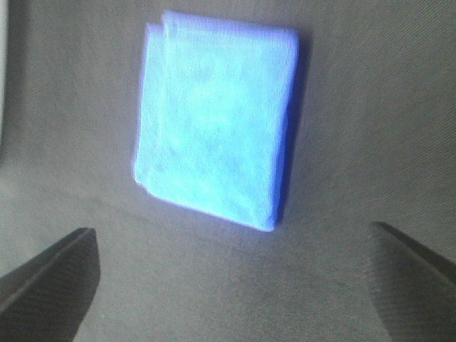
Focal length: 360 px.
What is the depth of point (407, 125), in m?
0.267
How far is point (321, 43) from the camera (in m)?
0.292
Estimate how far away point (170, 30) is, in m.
0.352
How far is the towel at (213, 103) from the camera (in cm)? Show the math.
Physical span ≈ 17.9 cm
Edges: (200, 210), (224, 21)
Span in pixels = √((224 − 200)² + (210 − 21)²) = 191 px
Distance = focal length × physical span ÷ span in pixels = 360 × 17.9 ÷ 191 = 33.7 cm
